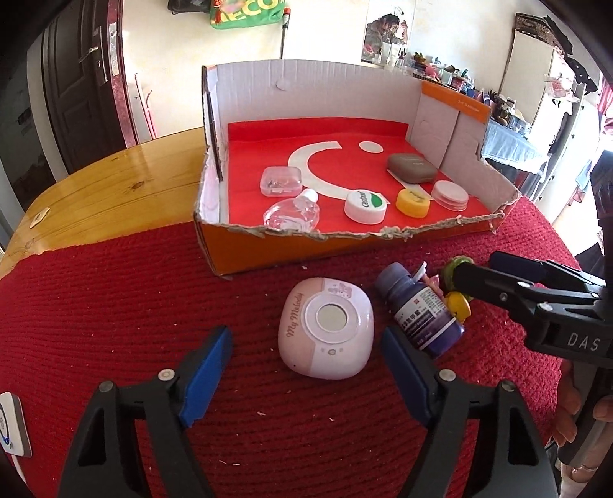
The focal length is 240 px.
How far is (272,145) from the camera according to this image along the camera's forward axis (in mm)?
251

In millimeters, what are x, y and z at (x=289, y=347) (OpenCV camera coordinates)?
(-8, 36, 100)

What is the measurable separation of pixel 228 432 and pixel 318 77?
33.7 centimetres

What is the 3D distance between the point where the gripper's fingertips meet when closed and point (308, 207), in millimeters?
80

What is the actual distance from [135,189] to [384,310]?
0.28 metres

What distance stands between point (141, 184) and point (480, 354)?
356 mm

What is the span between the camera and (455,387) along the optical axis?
0.06 meters

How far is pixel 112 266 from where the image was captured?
13.8 cm

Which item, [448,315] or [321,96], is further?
[321,96]

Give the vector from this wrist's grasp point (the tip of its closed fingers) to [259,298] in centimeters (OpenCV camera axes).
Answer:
(-2.7, -1.6, 0.4)

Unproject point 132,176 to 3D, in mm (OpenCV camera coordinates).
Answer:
(-227, -116, 226)

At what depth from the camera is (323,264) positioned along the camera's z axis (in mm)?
152

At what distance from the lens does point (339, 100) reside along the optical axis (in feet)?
0.81

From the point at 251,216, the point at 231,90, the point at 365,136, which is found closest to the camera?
the point at 251,216

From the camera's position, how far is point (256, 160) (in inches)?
8.99

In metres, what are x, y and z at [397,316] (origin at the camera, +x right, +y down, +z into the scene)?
(0.049, 0.027, 0.118)

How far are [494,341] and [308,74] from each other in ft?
1.06

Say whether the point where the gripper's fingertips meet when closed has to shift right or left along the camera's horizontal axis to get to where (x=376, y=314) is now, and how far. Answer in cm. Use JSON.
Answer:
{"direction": "right", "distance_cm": 4.1}

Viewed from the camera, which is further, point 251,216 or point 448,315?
point 251,216

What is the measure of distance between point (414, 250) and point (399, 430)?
0.414 ft

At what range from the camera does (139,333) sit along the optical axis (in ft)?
0.37

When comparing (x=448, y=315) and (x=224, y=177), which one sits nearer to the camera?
(x=448, y=315)

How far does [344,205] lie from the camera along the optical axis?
18.5 centimetres

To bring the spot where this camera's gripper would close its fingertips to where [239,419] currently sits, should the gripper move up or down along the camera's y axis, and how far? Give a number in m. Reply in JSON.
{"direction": "down", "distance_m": 0.040}

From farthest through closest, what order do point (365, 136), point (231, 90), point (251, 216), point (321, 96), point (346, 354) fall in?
1. point (365, 136)
2. point (321, 96)
3. point (231, 90)
4. point (251, 216)
5. point (346, 354)

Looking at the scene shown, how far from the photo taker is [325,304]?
108 millimetres

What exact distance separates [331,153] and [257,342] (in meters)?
0.22
